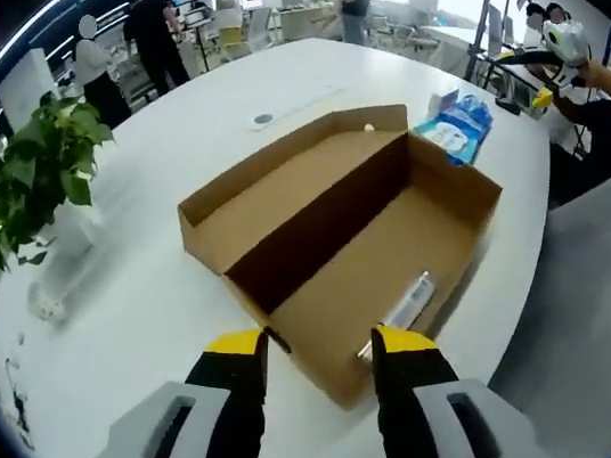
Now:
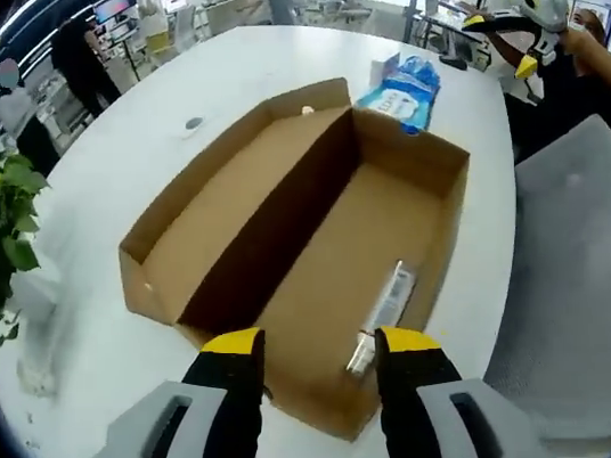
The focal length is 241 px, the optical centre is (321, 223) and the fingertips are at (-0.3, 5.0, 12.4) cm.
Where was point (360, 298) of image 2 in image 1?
[384, 297]
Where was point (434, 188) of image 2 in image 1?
[468, 215]
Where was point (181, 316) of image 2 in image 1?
[228, 271]
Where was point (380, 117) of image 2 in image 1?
[431, 146]
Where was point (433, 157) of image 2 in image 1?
[472, 189]
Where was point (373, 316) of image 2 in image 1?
[393, 312]
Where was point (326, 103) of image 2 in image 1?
[386, 124]
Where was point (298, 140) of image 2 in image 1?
[355, 153]
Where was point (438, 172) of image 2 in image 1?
[473, 202]
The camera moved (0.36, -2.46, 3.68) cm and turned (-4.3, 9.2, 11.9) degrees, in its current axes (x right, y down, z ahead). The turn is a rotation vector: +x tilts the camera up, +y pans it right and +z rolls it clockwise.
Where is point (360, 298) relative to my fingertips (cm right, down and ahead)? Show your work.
Same point in image 1: (384, 297)
Lens distortion: small
Without the rotation = (384, 297) rotated by (4.3, -9.2, -11.9) degrees = (355, 266)
Parallax in y = 266 - 298 = -32 px
Pixels from centre = 266 - 223 = 43 px
Depth = (focal length × move down - pixels from centre × move ahead) / parallax = (241 × (-2.46) - 43 × 3.68) / (-32) = (-592.86 - 158.24) / (-32) = -751.1 / (-32) = 23.5 cm
Right of the camera ≈ 4.0 cm
Down from the camera ≈ 7.7 cm
Offset = (right, down, depth) - fingertips = (4.0, 7.7, 23.5) - (-0.3, 5.0, 12.4) = (4.3, 2.7, 11.1) cm
If I closed now, would that point be between the fingertips? no
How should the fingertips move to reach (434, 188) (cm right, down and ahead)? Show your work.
Same point in image 1: (468, 215)
Lens distortion: too large to triangulate
Estimated depth ≈ 29.3 cm
Right of the camera ≈ 15.1 cm
Down from the camera ≈ -4.6 cm
Offset = (right, down, depth) - fingertips = (15.1, -4.6, 29.3) - (-0.3, 5.0, 12.4) = (15.4, -9.6, 16.9) cm
If I closed now, would that point be between the fingertips? no
